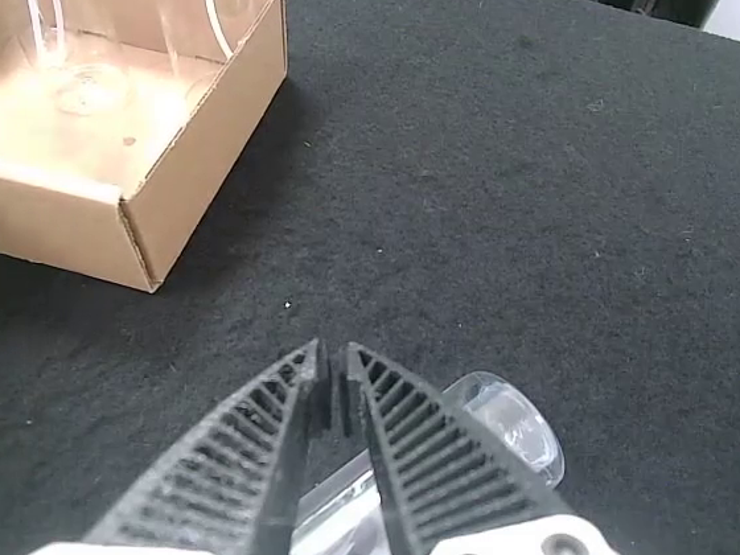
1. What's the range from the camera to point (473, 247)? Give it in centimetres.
Roughly 28.0 cm from the viewpoint.
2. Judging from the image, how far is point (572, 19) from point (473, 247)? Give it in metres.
0.236 m
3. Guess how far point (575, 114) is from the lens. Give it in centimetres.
34.5 cm.
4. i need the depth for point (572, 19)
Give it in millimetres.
Maybe 418 mm.
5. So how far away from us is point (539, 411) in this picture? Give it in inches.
9.1 in or so.
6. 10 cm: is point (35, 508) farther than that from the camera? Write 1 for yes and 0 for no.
1
